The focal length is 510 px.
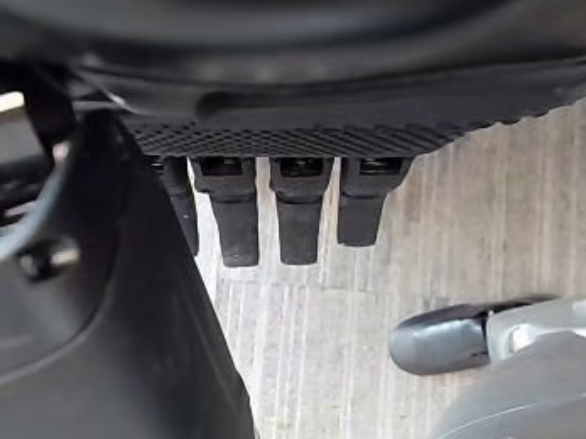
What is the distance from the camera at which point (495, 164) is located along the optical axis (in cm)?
59.3

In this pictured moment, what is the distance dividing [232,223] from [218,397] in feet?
0.306

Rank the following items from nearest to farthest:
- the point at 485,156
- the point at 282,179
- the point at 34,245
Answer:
the point at 34,245, the point at 282,179, the point at 485,156

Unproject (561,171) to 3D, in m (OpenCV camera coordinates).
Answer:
(0.302, -0.055, 0.586)

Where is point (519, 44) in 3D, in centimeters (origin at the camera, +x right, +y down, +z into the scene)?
(3.0, -2.3, 6.7)

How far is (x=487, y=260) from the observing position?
1.906 feet

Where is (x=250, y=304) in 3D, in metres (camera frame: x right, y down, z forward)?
(-0.051, 0.101, 0.609)

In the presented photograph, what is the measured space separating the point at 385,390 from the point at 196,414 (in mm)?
553

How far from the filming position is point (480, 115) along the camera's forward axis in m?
0.080

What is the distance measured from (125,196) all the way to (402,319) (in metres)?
0.556

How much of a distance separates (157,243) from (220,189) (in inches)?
2.82

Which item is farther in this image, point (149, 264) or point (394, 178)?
point (394, 178)

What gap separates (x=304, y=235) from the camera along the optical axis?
0.178 metres

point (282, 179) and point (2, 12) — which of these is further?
point (282, 179)

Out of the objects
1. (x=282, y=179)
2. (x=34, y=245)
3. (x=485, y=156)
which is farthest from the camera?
(x=485, y=156)

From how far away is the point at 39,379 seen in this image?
0.175 feet

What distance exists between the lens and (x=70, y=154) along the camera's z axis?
0.056 meters

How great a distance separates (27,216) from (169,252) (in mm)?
20

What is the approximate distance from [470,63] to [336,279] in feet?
1.772

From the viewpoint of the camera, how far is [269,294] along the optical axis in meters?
0.608

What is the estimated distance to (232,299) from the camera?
613mm

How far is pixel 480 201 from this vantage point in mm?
589

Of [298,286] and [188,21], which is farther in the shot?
[298,286]
